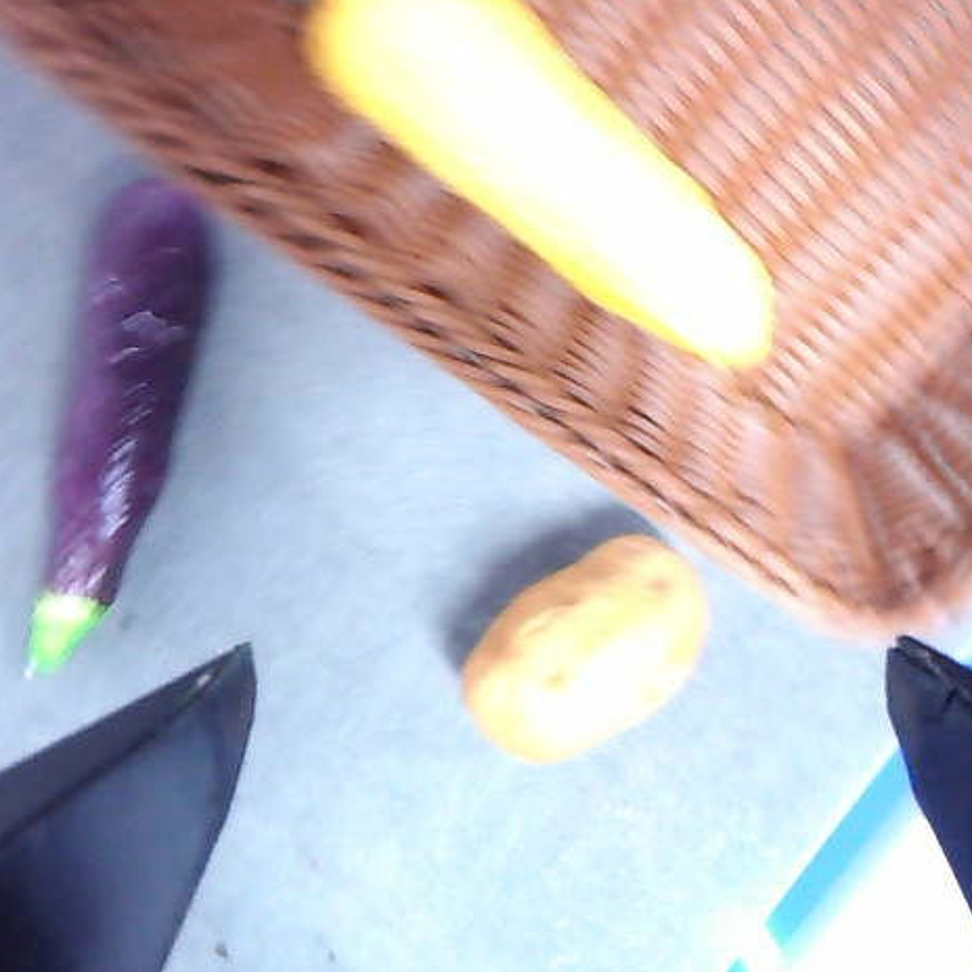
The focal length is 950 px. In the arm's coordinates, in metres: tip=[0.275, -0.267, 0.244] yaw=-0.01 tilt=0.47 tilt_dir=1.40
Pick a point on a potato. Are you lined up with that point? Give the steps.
Potato: at (591, 648)
Spot straight below the gripper: (530, 616)
Error right in the image ≈ 0.020 m
Error up in the image ≈ -0.011 m
Image right, in the arm's axes = (cos(yaw), sin(yaw)) = (cos(-0.01), sin(-0.01)) = (1.000, -0.010)
Image up, in the arm's axes = (-sin(yaw), cos(yaw)) = (0.010, 1.000)
Move = error right × image right + error up × image up = 0.020 × (1.000, -0.010) + (-0.011) × (0.010, 1.000) = (0.020, -0.011) m
Goal = tip + move = (0.275, -0.267) + (0.020, -0.011) = (0.295, -0.278) m
Length of the move = √(0.020² + (-0.011)²) = 0.023 m
Lined up (within 0.02 m)? 0.023 ≥ 0.02, so no
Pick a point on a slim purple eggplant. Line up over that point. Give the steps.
Slim purple eggplant: at (145, 296)
Spot straight below the gripper: (530, 616)
Error right in the image ≈ -0.131 m
Error up in the image ≈ 0.111 m
Image right, in the arm's axes = (cos(yaw), sin(yaw)) = (cos(-0.01), sin(-0.01)) = (1.000, -0.010)
Image up, in the arm's axes = (-sin(yaw), cos(yaw)) = (0.010, 1.000)
Move = error right × image right + error up × image up = -0.131 × (1.000, -0.010) + 0.111 × (0.010, 1.000) = (-0.130, 0.112) m
Goal = tip + move = (0.275, -0.267) + (-0.130, 0.112) = (0.145, -0.155) m
Length of the move = √((-0.130)² + 0.112²) = 0.172 m
Already lined up (within 0.02 m)? 0.172 ≥ 0.02, so no
